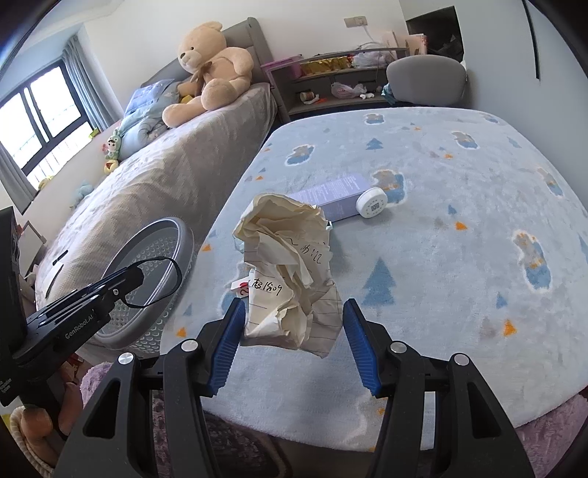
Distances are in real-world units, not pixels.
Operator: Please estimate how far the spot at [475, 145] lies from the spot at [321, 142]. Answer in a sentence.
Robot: Taking depth into account, the spot at [475, 145] and the spot at [321, 142] are 33.0 centimeters apart.
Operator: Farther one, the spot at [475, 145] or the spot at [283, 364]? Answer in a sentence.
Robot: Between the spot at [475, 145] and the spot at [283, 364], the more distant from the lens is the spot at [475, 145].
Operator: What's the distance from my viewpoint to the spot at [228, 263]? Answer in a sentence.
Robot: From where the picture was taken, the spot at [228, 263] is about 28.5 centimeters away.
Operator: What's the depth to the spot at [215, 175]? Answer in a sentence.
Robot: The spot at [215, 175] is at a depth of 91.3 centimeters.
